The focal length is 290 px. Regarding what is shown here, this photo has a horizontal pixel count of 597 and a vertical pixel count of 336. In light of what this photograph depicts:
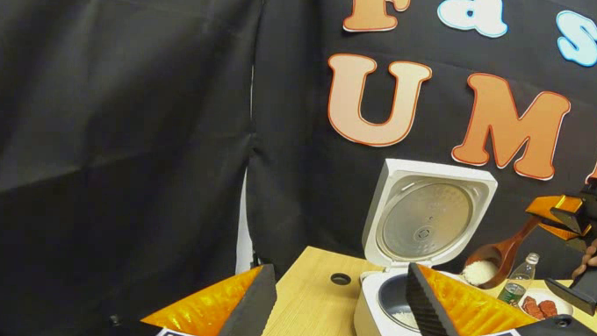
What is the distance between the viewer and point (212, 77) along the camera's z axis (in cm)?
75.6

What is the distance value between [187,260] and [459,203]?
766 millimetres

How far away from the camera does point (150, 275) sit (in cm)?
63.5

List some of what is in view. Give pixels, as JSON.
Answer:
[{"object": "wooden spoon", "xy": [496, 259]}]

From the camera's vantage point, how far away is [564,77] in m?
0.526

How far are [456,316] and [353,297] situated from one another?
65.9 cm

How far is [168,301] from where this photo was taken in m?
0.694

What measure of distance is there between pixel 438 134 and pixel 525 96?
32.0 centimetres

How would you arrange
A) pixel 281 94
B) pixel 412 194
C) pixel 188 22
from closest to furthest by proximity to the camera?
pixel 412 194 → pixel 188 22 → pixel 281 94

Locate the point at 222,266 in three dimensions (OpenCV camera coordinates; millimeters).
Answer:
(-304, 433, 1009)

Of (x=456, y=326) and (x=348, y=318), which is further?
(x=348, y=318)

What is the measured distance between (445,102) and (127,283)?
1.051 meters

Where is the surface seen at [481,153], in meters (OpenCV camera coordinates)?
(0.536, -0.043, 0.700)

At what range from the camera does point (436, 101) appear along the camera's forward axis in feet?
2.435

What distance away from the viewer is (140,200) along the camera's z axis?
0.596m

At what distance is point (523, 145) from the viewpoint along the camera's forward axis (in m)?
0.635

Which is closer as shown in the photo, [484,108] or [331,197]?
[484,108]

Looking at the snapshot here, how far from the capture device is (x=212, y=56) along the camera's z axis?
735 millimetres
